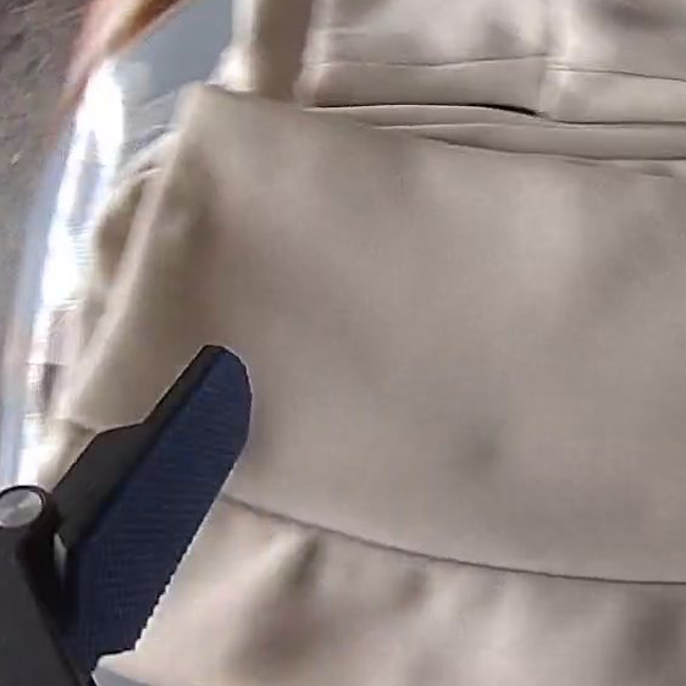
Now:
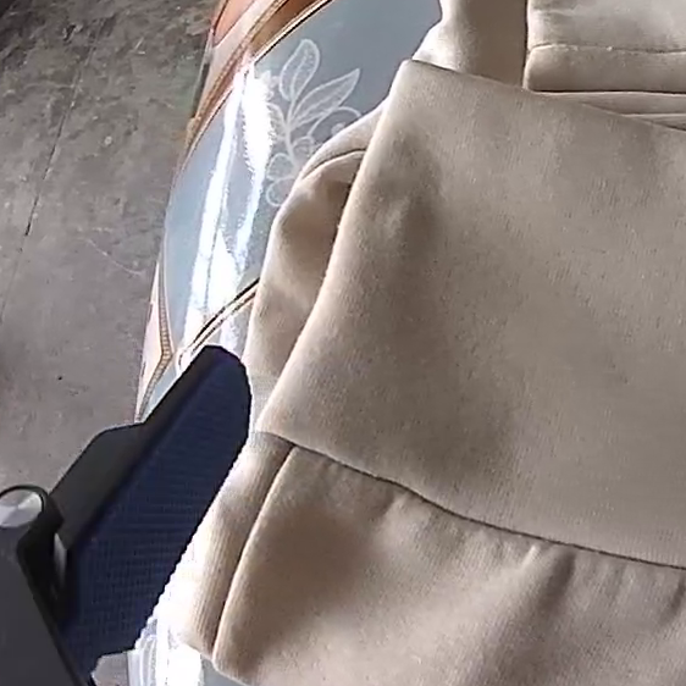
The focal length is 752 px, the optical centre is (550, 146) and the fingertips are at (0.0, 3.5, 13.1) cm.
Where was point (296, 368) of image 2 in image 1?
[93, 360]
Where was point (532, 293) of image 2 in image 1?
[297, 297]
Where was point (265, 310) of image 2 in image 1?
[85, 312]
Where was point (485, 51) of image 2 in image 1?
[272, 71]
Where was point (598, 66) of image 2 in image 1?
[371, 81]
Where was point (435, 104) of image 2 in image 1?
[217, 123]
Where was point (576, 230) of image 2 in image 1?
[337, 238]
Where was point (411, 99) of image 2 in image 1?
[199, 118]
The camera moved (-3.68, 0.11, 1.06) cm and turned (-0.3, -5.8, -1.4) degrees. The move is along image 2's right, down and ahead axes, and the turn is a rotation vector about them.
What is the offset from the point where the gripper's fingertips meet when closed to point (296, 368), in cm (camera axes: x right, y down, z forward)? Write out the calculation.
Same point in image 1: (93, 360)
Lens distortion: too large to triangulate
Estimated depth ≈ 13.7 cm
Right of the camera ≈ -5.0 cm
Down from the camera ≈ 4.4 cm
From the fingertips = (right, down, depth) − fingertips = (-5.0, 4.4, 13.7) − (0.0, 3.5, 13.1) = (-5.0, 0.9, 0.6) cm
Between the fingers? maybe
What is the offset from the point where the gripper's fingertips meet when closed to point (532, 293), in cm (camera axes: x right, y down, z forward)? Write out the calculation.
Same point in image 1: (297, 297)
Lens distortion: too large to triangulate
Estimated depth ≈ 14.9 cm
Right of the camera = (x − centre x) × depth ÷ focal length = (532 − 550) × 14.9 ÷ 752 = -0.4 cm
Down from the camera = (y − centre y) × depth ÷ focal length = (293 − 146) × 14.9 ÷ 752 = 2.9 cm
From the fingertips = (right, down, depth) − fingertips = (-0.4, 2.9, 14.9) − (0.0, 3.5, 13.1) = (-0.4, -0.6, 1.8) cm
Between the fingers? no
